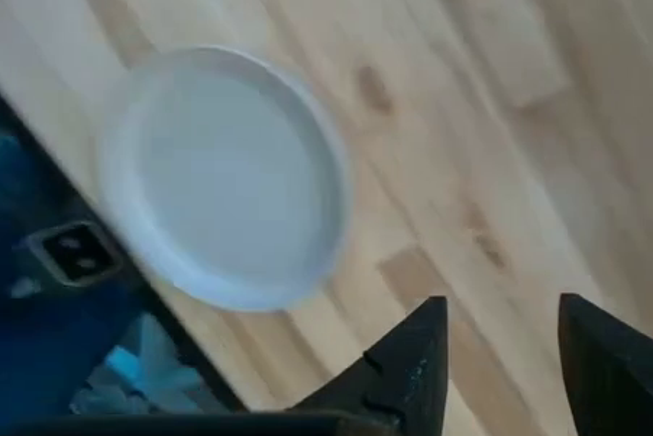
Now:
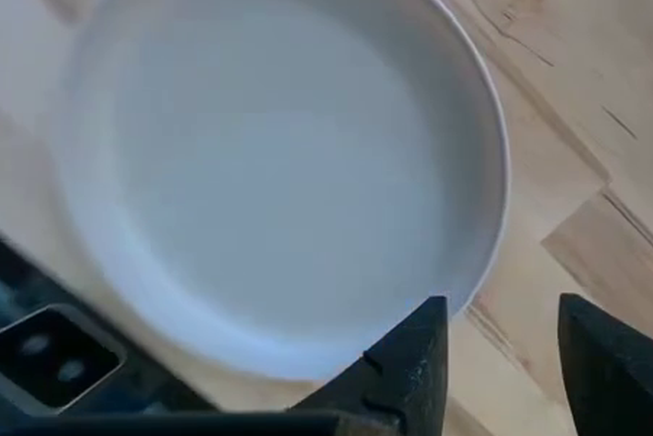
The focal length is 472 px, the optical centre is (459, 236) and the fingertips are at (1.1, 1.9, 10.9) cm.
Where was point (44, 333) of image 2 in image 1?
[77, 239]
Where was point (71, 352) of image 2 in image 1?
[90, 254]
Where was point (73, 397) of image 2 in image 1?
[85, 276]
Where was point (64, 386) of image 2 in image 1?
[81, 269]
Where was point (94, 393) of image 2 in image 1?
[99, 280]
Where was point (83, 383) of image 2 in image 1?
[92, 270]
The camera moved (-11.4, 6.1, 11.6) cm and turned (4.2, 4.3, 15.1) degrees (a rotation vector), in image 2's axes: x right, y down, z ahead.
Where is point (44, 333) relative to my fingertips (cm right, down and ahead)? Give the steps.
Same point in image 1: (77, 239)
Lens distortion: small
Without the rotation = (77, 239) rotated by (-4.2, -4.3, -15.1) degrees = (30, 387)
Disparity in y = 387 - 333 = 54 px
Pixels from centre = 387 - 236 = 151 px
Depth = (focal length * move down - pixels from centre * move ahead) / disparity = (472 * 6.1 - 151 * 11.6) / 54 = (2879.2 - 1751.6) / 54 = 1127.6 / 54 = 20.9 cm
Right of the camera ~ -18.6 cm
Down from the camera ~ 4.4 cm
Offset = (right, down, depth) - fingertips = (-18.6, 4.4, 20.9) - (1.1, 1.9, 10.9) = (-19.7, 2.5, 10.0) cm
Between the fingers? no
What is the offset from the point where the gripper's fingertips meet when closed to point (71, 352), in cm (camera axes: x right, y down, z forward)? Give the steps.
Same point in image 1: (90, 254)
Lens distortion: small
Without the rotation = (90, 254) rotated by (-4.2, -4.3, -15.1) degrees = (48, 399)
Disparity in y = 399 - 352 = 47 px
Pixels from centre = 399 - 236 = 163 px
Depth = (focal length * move down - pixels from centre * move ahead) / disparity = (472 * 6.1 - 163 * 11.6) / 47 = (2879.2 - 1890.8) / 47 = 988.4 / 47 = 21.0 cm
Right of the camera ~ -17.5 cm
Down from the camera ~ 5.3 cm
Offset = (right, down, depth) - fingertips = (-17.5, 5.3, 21.0) - (1.1, 1.9, 10.9) = (-18.6, 3.4, 10.1) cm
Between the fingers? no
